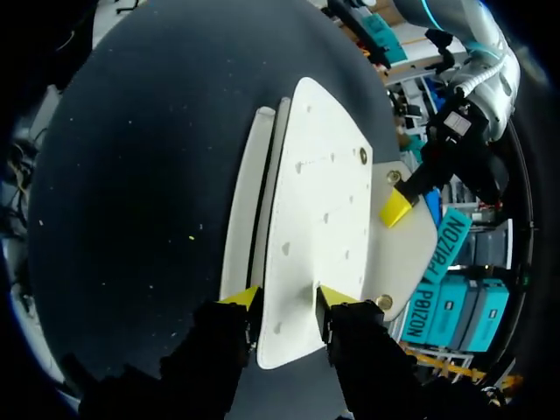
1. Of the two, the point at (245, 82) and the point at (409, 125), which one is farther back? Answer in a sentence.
Between the point at (245, 82) and the point at (409, 125), the one lying at greater depth is the point at (409, 125).
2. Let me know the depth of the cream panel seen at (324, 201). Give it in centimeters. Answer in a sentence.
The range from the camera to the cream panel seen at (324, 201) is 13 cm.
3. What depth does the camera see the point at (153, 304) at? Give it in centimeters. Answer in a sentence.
Seen from the camera, the point at (153, 304) lies at a depth of 9 cm.
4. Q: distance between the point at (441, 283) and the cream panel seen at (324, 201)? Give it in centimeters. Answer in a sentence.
A string stretched from the point at (441, 283) to the cream panel seen at (324, 201) would measure 93 cm.
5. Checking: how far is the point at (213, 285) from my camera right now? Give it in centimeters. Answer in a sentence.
The point at (213, 285) sits 12 cm from the camera.
